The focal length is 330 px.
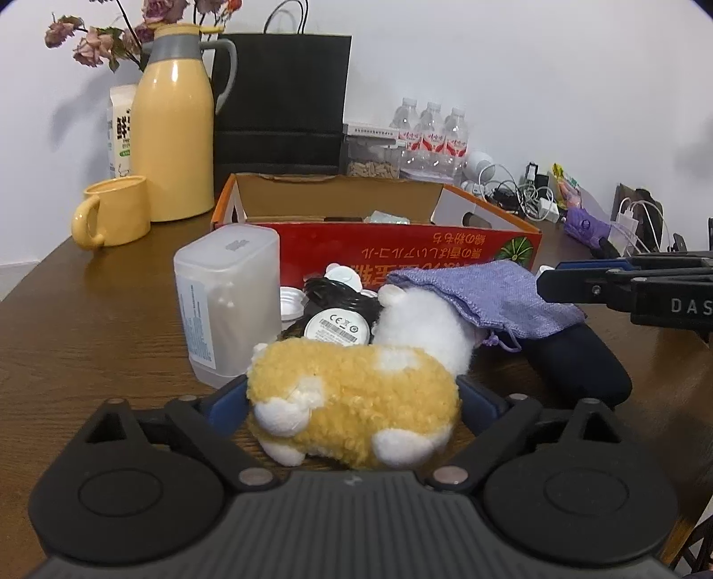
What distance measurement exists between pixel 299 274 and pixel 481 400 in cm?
18.6

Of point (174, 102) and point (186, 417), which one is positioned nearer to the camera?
point (186, 417)

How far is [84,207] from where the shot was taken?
0.287m

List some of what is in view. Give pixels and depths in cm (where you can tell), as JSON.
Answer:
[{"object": "translucent plastic container", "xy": [227, 303], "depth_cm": 15.9}, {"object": "pouch", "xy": [490, 294]}]

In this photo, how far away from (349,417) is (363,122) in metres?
0.705

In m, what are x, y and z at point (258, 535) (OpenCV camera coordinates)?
(-0.015, 0.039, 0.042)

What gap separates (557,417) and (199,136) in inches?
20.44

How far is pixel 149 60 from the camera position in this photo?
331 mm

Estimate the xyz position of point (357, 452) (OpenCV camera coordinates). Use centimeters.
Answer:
(0.1, 5.9, 11.6)

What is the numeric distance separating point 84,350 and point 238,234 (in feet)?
0.518

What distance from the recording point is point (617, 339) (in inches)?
10.99

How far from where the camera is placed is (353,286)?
0.237 metres

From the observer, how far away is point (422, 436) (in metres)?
0.111

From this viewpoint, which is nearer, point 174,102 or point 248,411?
point 248,411

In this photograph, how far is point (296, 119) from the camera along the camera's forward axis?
54.2 cm

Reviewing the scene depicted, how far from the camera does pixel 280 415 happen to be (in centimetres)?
11.8

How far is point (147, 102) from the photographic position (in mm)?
343

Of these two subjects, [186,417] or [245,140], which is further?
[245,140]
